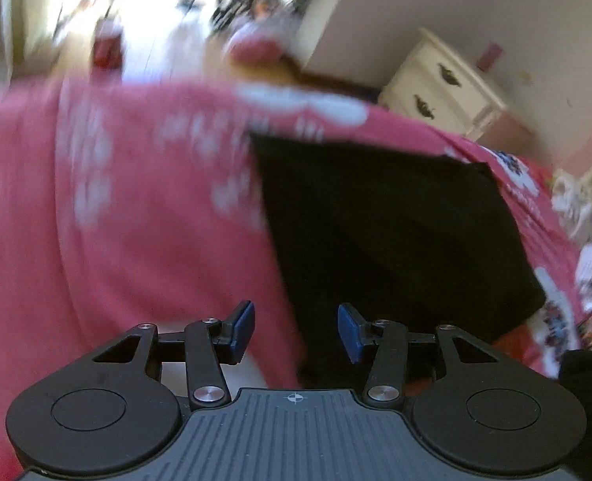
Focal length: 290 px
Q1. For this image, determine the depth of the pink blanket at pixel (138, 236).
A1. 204 millimeters

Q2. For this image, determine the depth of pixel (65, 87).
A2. 231 millimeters

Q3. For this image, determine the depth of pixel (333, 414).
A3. 55 millimeters

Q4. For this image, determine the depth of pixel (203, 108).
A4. 297 millimeters

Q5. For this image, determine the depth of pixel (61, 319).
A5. 153 millimeters

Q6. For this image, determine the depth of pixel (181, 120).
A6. 276 millimeters

